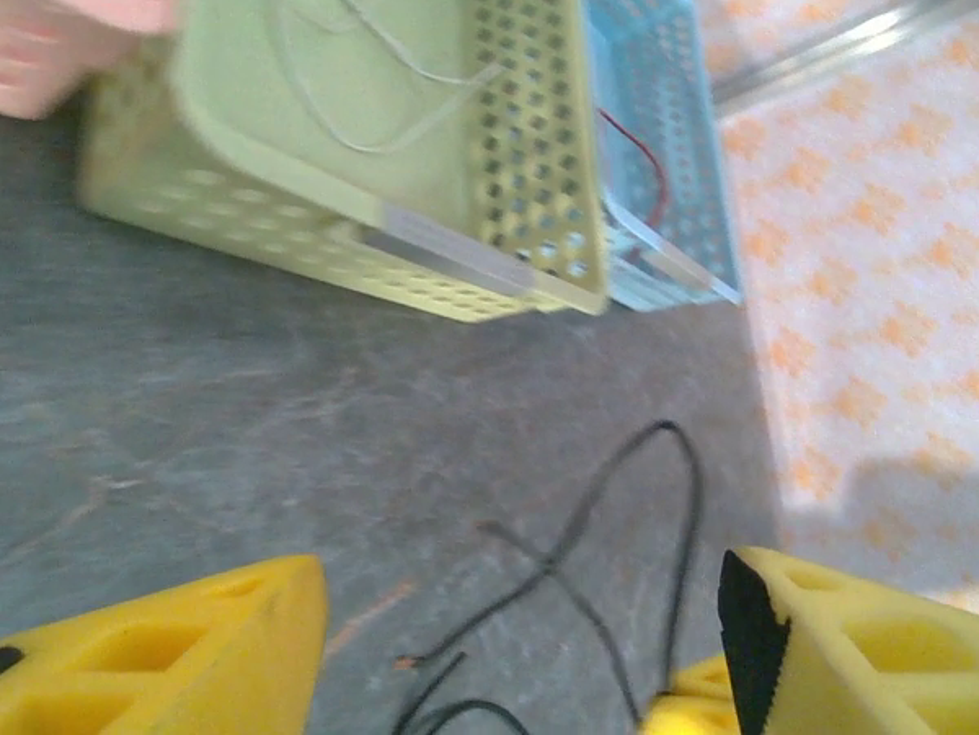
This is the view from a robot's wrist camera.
**Which way should the gripper move sideways to get away from the green basket at (208, 115), left or right?**
right

**Does a 20 cm forward stroke of the gripper carry the fingertips past the pink basket at (77, 8)?**
yes

**which way from the pink basket at (77, 8) is the gripper in the image, left or right?**
right

